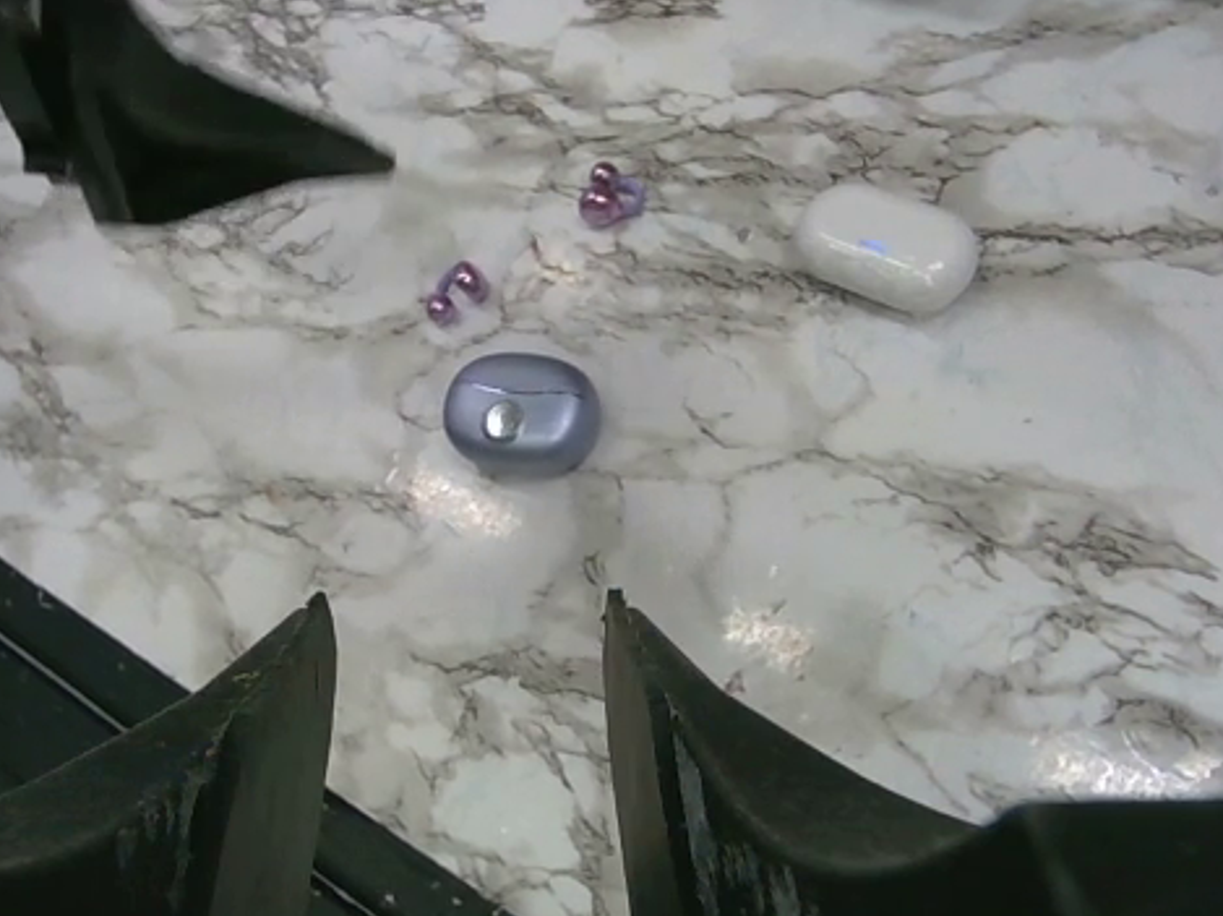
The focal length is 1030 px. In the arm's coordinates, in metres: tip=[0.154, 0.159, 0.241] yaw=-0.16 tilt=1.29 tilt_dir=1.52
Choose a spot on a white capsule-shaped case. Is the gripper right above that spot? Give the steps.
White capsule-shaped case: pixel (893, 249)
Going straight down, the gripper lands at: (726, 797)
Offset right in the image ≈ 0.082 m
Offset up in the image ≈ 0.184 m
Image right, in the arm's axes = (cos(yaw), sin(yaw)) = (cos(-0.16), sin(-0.16)) = (0.987, -0.159)
Image up, in the arm's axes = (-sin(yaw), cos(yaw)) = (0.159, 0.987)
Move = offset right × image right + offset up × image up = 0.082 × (0.987, -0.159) + 0.184 × (0.159, 0.987) = (0.110, 0.169) m
New position = tip + move = (0.154, 0.159) + (0.110, 0.169) = (0.264, 0.328) m
Length of the move = √(0.110² + 0.169²) = 0.202 m
Lined up (within 0.02 m)? 0.202 ≥ 0.02, so no
